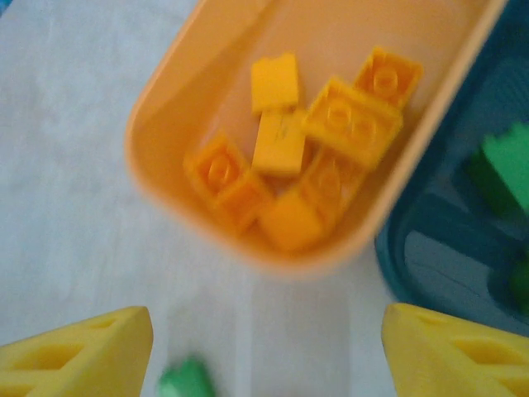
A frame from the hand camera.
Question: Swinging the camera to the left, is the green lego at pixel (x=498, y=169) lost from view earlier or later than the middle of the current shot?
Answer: earlier

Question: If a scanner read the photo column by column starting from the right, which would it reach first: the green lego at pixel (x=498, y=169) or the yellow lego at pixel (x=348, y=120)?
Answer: the green lego

